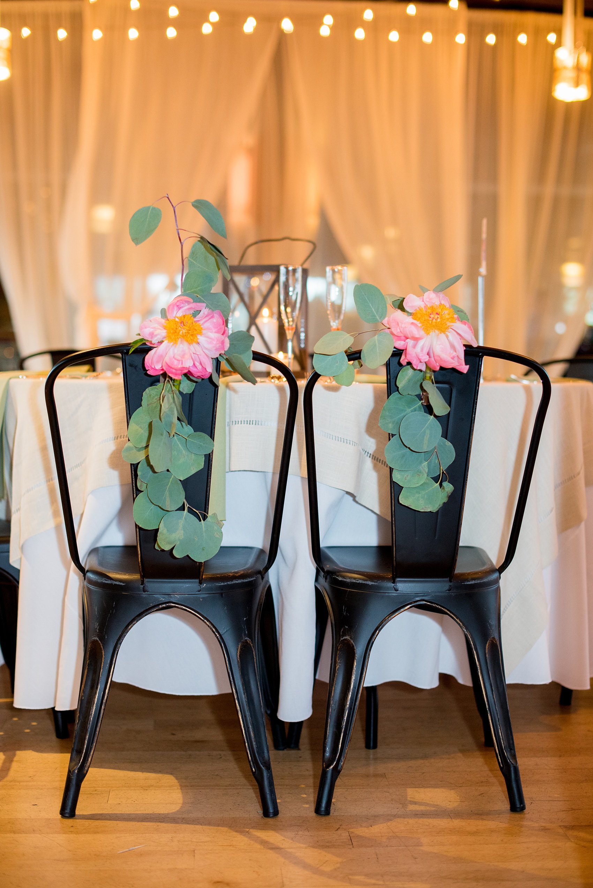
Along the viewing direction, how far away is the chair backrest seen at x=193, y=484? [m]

The chair backrest seen at x=193, y=484 sits about 2.00 m away.

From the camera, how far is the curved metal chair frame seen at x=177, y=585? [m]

2.04 m or so.

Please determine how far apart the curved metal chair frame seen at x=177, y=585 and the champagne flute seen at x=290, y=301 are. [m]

About 0.74 m, straight-line.

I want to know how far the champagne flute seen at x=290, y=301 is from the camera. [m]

It's 2.48 m away.

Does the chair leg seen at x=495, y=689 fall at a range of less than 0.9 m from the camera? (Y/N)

N

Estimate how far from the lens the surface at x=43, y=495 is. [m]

I'd say 2.33 m.

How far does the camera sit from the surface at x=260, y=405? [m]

Close to 2.26 m.

